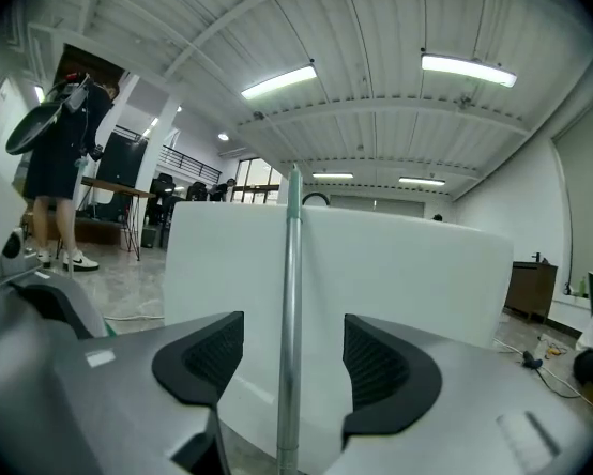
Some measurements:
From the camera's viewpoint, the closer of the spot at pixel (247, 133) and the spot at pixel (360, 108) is the spot at pixel (360, 108).
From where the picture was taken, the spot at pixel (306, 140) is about 3.34 metres away.
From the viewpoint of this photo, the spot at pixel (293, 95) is 2.10 metres away.
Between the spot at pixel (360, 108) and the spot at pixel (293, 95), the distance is 1.05 metres.
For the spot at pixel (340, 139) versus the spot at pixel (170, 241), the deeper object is the spot at pixel (340, 139).
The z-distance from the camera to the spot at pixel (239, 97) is 2.21 metres.
